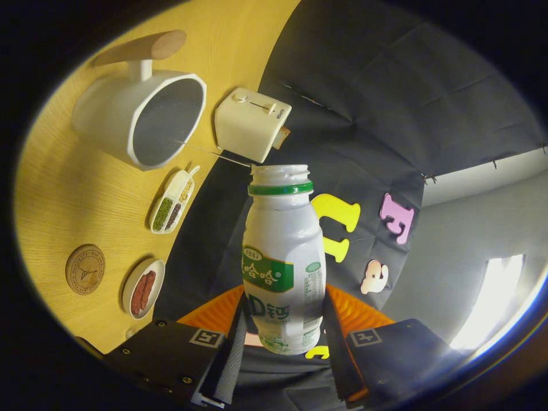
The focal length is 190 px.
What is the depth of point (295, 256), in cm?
10.1
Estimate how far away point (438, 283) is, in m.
1.637
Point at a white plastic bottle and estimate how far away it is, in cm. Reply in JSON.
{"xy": [282, 250], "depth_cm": 9.9}
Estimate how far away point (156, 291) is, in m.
0.421
